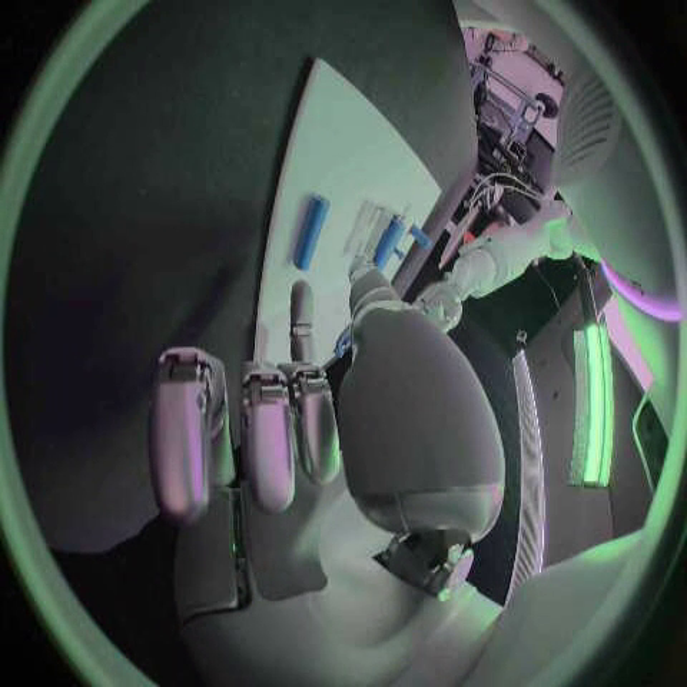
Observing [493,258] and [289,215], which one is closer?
[289,215]

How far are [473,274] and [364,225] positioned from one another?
368 mm

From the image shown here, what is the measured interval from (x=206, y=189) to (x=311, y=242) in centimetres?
8.1

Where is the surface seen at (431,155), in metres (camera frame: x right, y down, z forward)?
(0.135, -0.219, 0.211)

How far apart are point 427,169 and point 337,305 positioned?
0.738 ft

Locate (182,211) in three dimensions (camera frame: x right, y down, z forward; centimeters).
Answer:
(-7.8, -5.3, 6.9)

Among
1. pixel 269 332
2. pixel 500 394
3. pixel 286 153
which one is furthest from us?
pixel 500 394

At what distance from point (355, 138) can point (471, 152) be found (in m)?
0.470

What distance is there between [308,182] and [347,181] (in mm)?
44

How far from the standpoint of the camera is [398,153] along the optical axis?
0.537 feet

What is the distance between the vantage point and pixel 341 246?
0.204m

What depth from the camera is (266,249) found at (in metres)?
0.132

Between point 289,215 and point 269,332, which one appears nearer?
point 289,215

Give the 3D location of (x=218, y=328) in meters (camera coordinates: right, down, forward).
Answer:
(-0.097, -0.010, 0.139)

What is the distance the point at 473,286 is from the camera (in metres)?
0.411

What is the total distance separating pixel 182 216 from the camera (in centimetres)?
7.1

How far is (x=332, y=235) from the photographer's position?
18.0cm

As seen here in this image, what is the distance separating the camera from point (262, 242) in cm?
12.7

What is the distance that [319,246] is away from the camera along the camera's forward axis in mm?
177

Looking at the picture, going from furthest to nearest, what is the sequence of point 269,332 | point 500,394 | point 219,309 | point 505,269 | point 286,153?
point 500,394 → point 505,269 → point 269,332 → point 219,309 → point 286,153

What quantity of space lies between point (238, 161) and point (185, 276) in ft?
0.201

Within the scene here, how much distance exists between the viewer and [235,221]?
99 millimetres

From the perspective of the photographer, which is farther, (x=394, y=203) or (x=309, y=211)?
(x=394, y=203)
